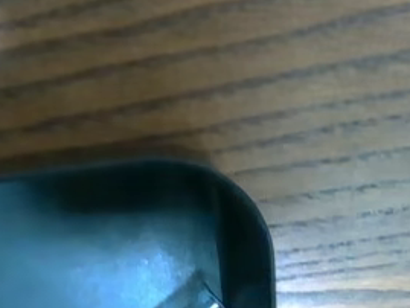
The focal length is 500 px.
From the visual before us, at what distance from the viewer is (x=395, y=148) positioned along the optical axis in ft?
0.463

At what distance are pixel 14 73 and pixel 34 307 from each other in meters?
0.068

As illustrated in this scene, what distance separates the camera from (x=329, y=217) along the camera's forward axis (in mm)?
145

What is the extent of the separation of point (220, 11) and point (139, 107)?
1.27 inches

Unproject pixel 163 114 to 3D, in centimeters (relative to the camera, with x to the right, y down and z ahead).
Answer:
(-1.1, -1.0, 13.4)

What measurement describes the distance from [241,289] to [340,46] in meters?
0.074

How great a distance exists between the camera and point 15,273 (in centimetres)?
14.4

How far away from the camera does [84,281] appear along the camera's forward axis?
145 millimetres

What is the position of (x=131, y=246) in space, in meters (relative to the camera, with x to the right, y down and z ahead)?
(-0.021, 0.027, 0.142)

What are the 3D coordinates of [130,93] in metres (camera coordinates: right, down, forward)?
(-0.019, -0.016, 0.133)

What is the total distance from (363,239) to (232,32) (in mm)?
71

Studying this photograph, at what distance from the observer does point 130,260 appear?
0.470 feet

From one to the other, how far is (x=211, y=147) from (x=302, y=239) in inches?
1.55

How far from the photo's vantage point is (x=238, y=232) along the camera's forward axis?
0.142 meters

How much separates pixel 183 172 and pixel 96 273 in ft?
0.131

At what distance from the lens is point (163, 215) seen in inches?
5.53

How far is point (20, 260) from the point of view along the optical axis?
14.3 centimetres

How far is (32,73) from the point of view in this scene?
130 mm
